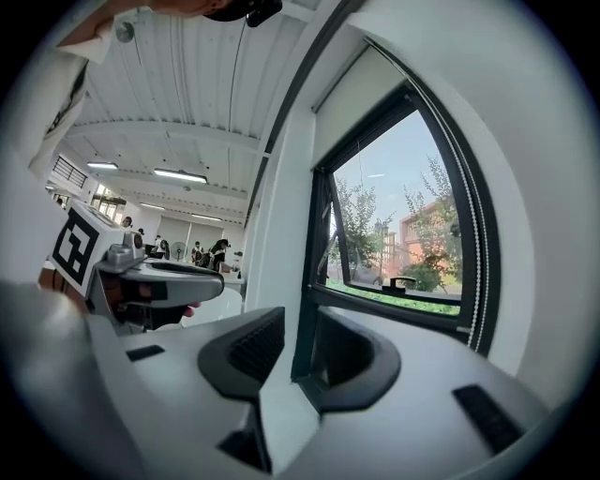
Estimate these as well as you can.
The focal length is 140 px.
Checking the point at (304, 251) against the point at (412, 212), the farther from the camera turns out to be the point at (304, 251).
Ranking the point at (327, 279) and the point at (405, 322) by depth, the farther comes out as the point at (327, 279).
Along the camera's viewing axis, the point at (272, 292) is 27 inches out.
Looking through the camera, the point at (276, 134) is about 60 inches away.
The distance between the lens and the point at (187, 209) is 143 inches.
